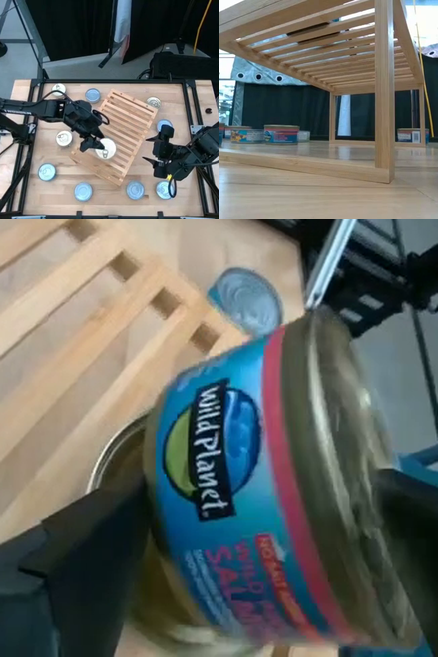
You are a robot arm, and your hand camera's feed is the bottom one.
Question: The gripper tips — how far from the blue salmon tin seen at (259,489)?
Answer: approx. 2.4 cm

